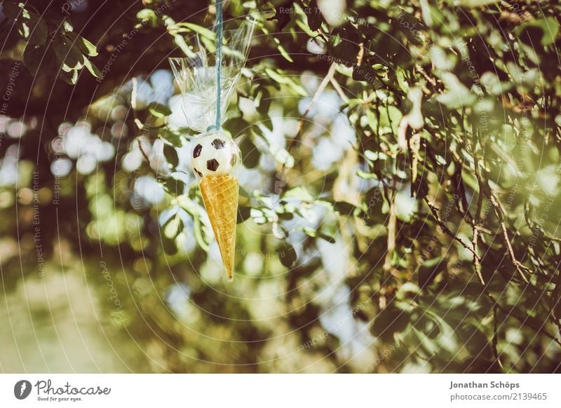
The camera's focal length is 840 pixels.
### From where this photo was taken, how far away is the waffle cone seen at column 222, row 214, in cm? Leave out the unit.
83.8

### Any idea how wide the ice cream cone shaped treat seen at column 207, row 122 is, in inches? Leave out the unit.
1.8

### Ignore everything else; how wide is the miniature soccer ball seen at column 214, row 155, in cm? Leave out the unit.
4.7

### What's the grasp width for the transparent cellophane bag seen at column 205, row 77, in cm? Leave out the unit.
7.4

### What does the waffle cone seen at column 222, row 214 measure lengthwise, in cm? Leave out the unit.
10.2

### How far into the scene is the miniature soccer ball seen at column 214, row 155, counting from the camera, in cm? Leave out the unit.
80.1

